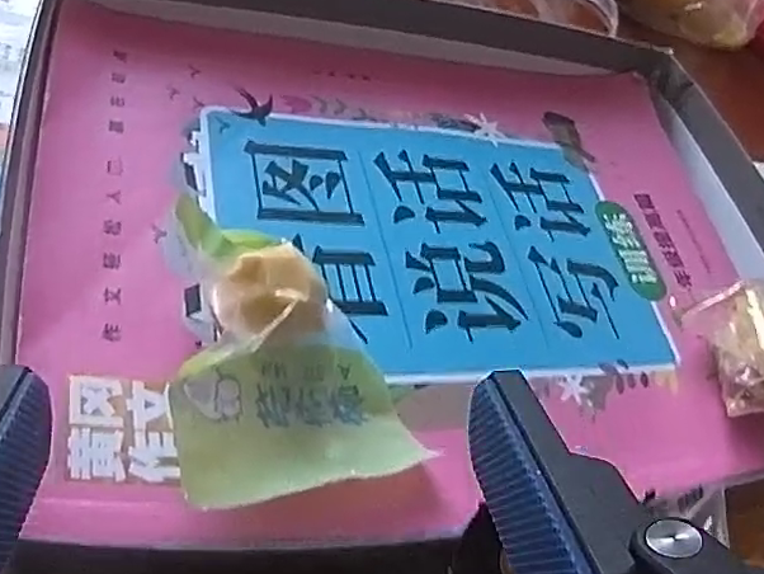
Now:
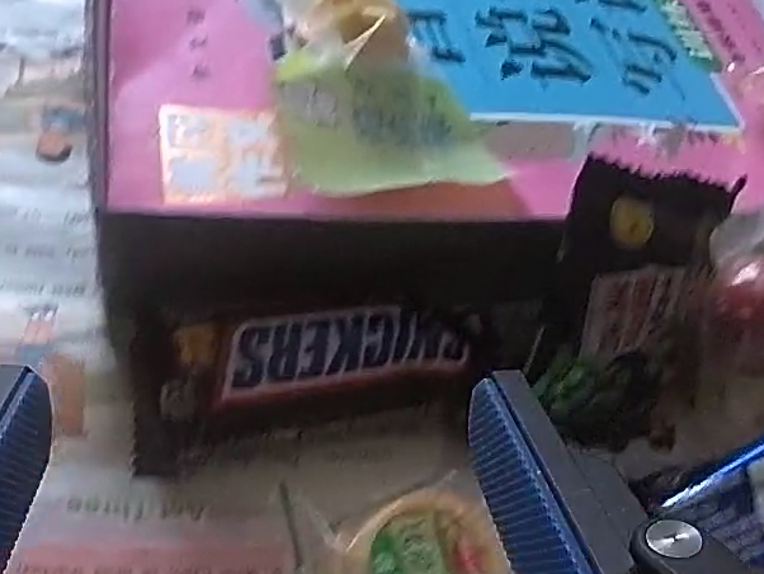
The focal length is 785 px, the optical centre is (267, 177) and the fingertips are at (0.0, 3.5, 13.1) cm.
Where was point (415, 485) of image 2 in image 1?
out of view
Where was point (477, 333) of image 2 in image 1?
out of view
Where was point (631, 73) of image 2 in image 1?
[565, 312]
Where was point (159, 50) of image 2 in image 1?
[71, 301]
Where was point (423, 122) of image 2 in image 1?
[334, 396]
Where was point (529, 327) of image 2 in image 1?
out of view
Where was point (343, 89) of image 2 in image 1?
[248, 376]
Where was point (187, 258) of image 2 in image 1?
[78, 562]
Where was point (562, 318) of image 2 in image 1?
out of view
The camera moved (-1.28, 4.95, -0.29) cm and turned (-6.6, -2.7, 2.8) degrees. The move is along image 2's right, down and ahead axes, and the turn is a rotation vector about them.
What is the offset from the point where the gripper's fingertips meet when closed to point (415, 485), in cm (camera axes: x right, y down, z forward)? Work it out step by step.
Match in image 1: out of view, so can't triangulate
Depth by eye ≈ 16.5 cm
Right of the camera ≈ 3.3 cm
Down from the camera ≈ 6.9 cm
From the fingertips = (right, down, depth) − fingertips = (3.3, 6.9, 16.5) − (0.0, 3.5, 13.1) = (3.3, 3.4, 3.4) cm
Between the fingers? no
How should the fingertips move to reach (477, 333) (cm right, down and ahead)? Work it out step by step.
Match in image 1: out of view, so can't triangulate
Depth by eye ≈ 17.3 cm
Right of the camera ≈ 4.8 cm
Down from the camera ≈ 3.6 cm
From the fingertips = (right, down, depth) − fingertips = (4.8, 3.6, 17.3) − (0.0, 3.5, 13.1) = (4.8, 0.1, 4.2) cm
Between the fingers? no
